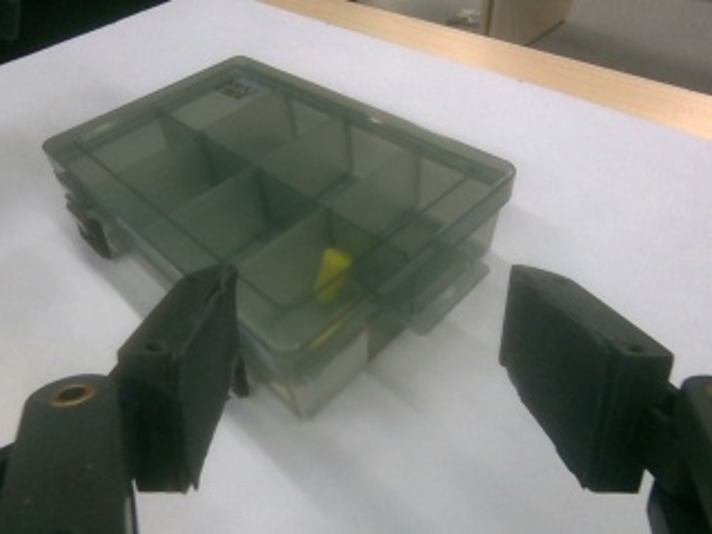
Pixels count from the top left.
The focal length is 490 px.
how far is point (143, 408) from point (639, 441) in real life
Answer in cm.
They're about 7.2 cm apart.
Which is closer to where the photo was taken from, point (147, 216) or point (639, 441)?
point (639, 441)
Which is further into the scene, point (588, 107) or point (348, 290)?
Point (588, 107) is deeper.
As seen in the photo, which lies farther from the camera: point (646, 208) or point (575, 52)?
It would be point (575, 52).
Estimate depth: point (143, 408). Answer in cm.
About 6.7 cm.
